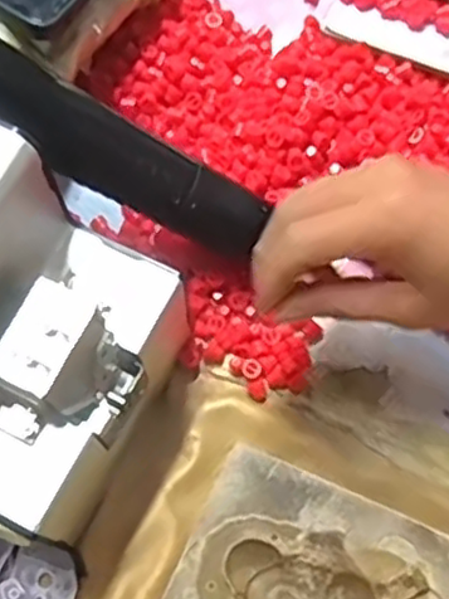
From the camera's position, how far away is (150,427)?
1.289 ft

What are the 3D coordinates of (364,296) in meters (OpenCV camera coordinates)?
(0.055, 0.000, 0.321)

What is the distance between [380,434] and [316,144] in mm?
160

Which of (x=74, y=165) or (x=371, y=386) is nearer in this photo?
(x=74, y=165)

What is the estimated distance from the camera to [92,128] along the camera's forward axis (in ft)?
1.175

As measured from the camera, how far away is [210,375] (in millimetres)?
406

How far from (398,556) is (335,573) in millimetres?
31

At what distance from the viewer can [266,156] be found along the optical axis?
43.1 centimetres

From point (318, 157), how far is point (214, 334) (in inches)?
4.41

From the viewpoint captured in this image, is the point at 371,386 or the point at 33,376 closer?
the point at 33,376

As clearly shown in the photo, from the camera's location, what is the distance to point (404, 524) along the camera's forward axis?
13.82 inches

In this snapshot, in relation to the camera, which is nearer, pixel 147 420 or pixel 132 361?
pixel 132 361

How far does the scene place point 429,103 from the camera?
45.7cm

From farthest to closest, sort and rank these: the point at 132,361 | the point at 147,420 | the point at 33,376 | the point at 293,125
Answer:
the point at 293,125 > the point at 147,420 > the point at 132,361 > the point at 33,376

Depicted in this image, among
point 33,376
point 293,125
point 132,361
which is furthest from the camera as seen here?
point 293,125

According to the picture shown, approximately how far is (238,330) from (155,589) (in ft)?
0.441

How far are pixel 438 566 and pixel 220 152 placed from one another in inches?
9.22

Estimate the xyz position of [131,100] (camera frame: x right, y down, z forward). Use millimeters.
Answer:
(-53, -110, 459)

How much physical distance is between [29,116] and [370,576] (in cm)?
24.9

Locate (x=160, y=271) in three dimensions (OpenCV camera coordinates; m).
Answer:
(-0.028, -0.011, 0.343)

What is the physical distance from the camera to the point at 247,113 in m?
0.446

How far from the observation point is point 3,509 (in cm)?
30.7

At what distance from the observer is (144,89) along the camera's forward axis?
18.16 inches
